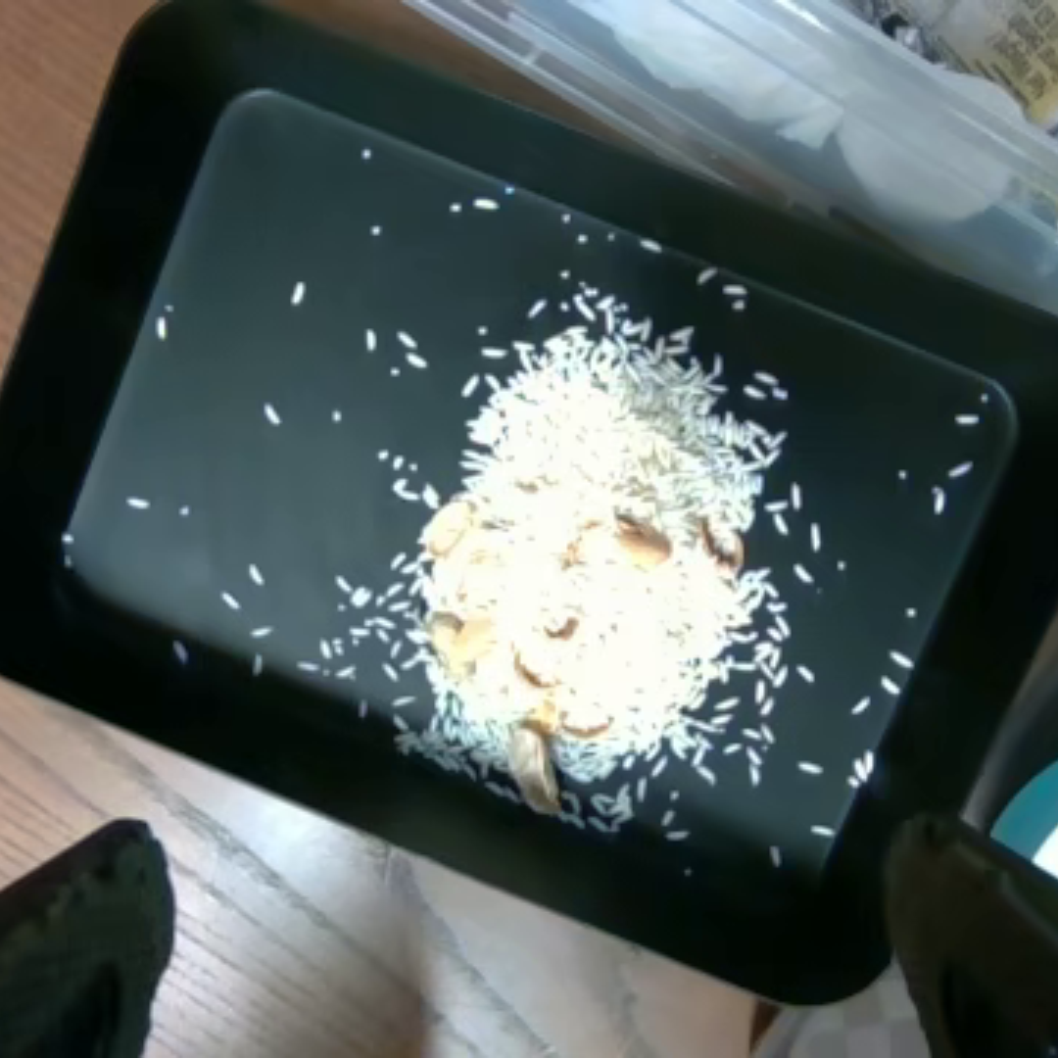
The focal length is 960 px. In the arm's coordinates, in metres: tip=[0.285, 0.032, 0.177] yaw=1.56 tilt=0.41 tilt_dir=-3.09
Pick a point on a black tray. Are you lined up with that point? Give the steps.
Black tray: at (274, 142)
Going straight down, the gripper lands at: (535, 622)
Offset right in the picture ≈ -0.078 m
Offset up in the picture ≈ 0.139 m
Picture right, in the arm's axes = (cos(yaw), sin(yaw)) = (cos(1.56), sin(1.56)) = (0.011, 1.000)
Picture up, in the arm's axes = (-sin(yaw), cos(yaw)) = (-1.000, 0.011)
Move = offset right * picture right + offset up * picture up = -0.078 * (0.011, 1.000) + 0.139 * (-1.000, 0.011) = (-0.140, -0.076) m
Goal = tip + move = (0.285, 0.032) + (-0.140, -0.076) = (0.145, -0.044) m
Length of the move = sqrt((-0.140)^2 + (-0.076)^2) = 0.159 m
Lined up (within 0.02 m)? 0.159 >= 0.02, so no
